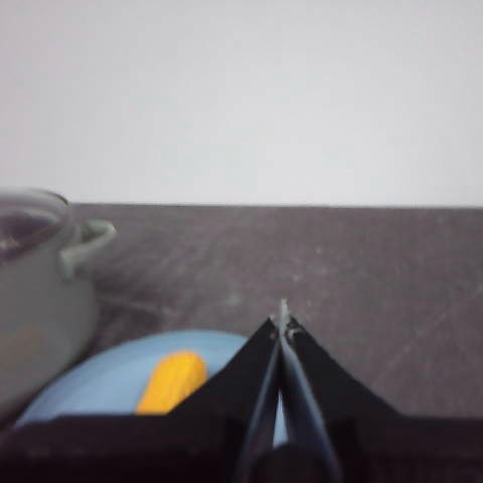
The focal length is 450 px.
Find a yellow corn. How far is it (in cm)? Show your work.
Position in the image: (178, 374)
Edges: (135, 409), (200, 357)
Size in pixels = sqrt((200 - 135)**2 + (409 - 357)**2) = 83 px
Real size ~ 6.2 cm
Distance from the camera = focal length * real size / size in pixels = 450 * 6.2 / 83 = 33.6 cm
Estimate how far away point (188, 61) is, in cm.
74.4
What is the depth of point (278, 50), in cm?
71.4
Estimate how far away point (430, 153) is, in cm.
73.7
